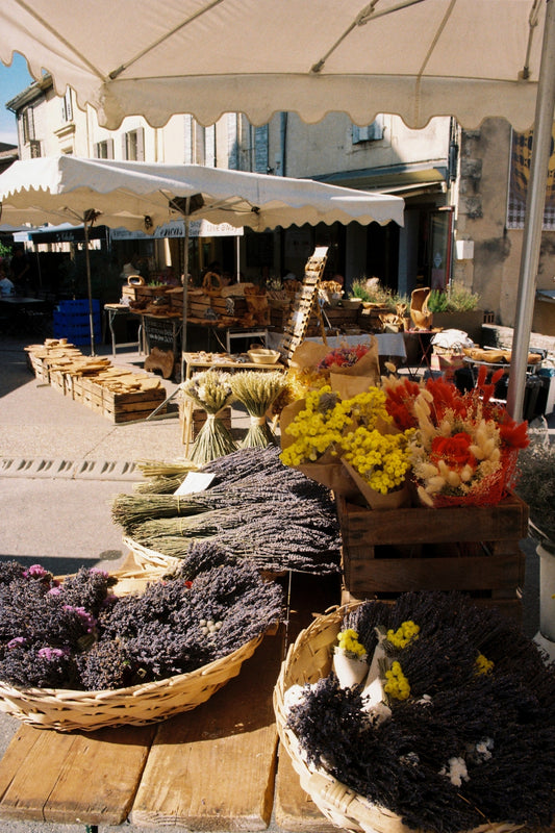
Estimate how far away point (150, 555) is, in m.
2.212
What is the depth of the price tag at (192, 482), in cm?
261.1
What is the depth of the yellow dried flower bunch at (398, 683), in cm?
134.7
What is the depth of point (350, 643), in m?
1.544
